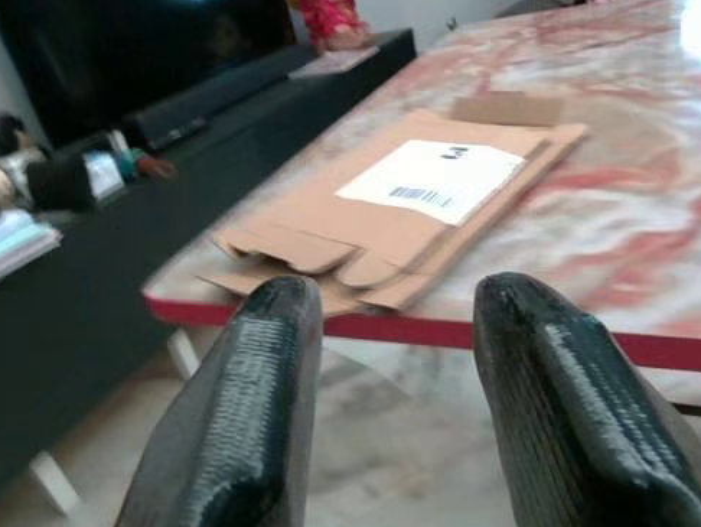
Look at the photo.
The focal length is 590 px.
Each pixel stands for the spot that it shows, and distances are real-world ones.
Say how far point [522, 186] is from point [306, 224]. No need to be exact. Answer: 14 cm.
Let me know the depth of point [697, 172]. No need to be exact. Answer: 35 cm.
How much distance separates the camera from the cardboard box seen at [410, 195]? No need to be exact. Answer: 38 cm.
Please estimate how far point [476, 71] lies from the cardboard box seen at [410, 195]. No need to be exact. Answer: 38 cm.
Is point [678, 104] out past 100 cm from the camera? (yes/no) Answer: No.
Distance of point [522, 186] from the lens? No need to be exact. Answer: 37 cm.
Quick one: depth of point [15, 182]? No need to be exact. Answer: 121 cm.
